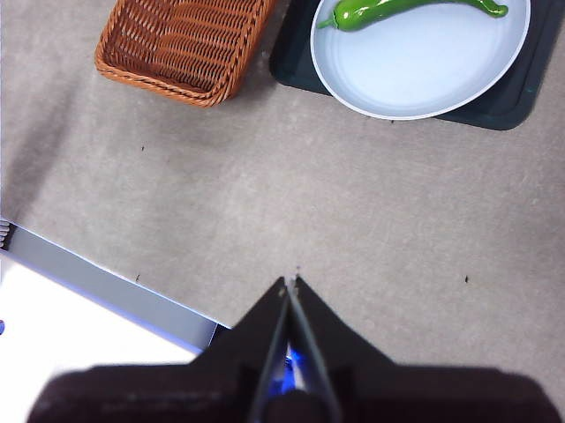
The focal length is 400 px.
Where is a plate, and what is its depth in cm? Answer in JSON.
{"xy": [418, 63], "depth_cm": 39.5}
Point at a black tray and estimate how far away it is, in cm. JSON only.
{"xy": [503, 107], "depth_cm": 36.4}
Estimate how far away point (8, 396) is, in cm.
51.5
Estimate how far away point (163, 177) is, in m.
0.48
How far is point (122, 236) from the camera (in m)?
0.48
